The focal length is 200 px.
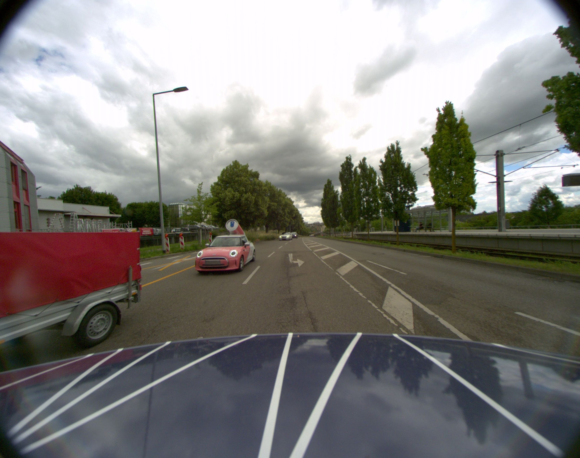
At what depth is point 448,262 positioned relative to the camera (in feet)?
29.6

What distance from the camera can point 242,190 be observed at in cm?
2611

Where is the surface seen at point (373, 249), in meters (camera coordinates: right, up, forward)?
(6.29, -1.37, 15.62)

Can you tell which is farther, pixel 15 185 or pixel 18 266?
pixel 15 185

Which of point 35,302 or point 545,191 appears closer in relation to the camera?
point 35,302

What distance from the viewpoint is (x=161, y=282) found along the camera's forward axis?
703cm

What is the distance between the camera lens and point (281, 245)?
915 inches

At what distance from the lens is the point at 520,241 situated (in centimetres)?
1278

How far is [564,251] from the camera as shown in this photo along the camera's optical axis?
423 inches

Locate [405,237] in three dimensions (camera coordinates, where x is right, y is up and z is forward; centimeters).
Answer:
(1413, -79, 2511)

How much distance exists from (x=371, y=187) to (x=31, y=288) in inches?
881

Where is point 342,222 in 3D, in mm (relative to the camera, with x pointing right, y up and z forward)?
(8117, 1415, 32354)

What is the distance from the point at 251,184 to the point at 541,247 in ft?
89.5

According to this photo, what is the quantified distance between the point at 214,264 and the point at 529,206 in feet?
117

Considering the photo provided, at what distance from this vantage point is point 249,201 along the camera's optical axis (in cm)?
2570

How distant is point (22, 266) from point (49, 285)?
34 cm

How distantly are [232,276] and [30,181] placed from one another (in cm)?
2288

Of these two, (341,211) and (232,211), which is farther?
(341,211)

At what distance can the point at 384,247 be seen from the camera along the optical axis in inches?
592

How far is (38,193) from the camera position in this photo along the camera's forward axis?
18.7 m

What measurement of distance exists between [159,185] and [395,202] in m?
17.3

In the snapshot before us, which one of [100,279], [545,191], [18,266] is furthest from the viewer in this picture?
[545,191]

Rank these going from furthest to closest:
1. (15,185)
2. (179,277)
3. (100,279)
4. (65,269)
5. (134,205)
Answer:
(134,205)
(15,185)
(179,277)
(100,279)
(65,269)
